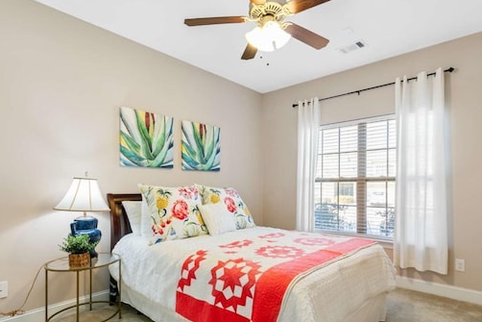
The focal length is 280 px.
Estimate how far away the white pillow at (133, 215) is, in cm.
270.7
